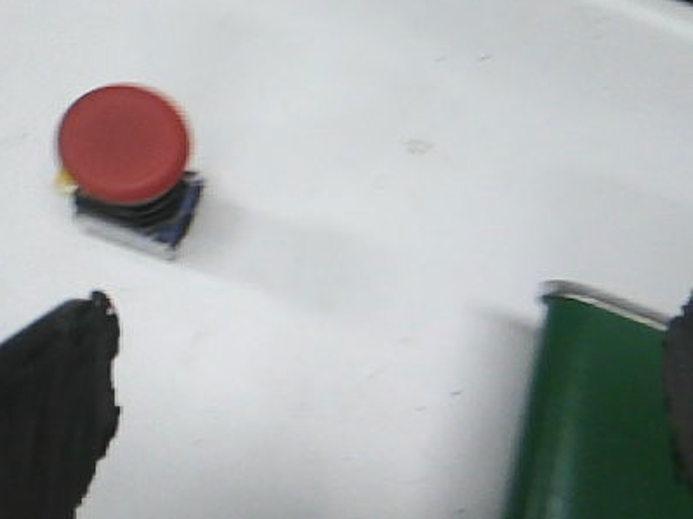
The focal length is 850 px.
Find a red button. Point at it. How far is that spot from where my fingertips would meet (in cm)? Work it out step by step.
Where the fingertips would meet: pixel (396, 405), depth ≈ 11.6 cm
Red button: pixel (122, 136), depth ≈ 25.2 cm
Ahead = object depth - fingertip depth = 25.2 - 11.6 = 13.6 cm
Right of the fingertips ≈ -8.1 cm
Down from the fingertips ≈ -4.1 cm
Total distance = √(ahead² + right² + down²) = √(13.6² + (-8.1)² + (-4.1)²) = 16.4 cm
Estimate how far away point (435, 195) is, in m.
0.34
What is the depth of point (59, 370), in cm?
9.5
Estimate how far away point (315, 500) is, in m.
0.29
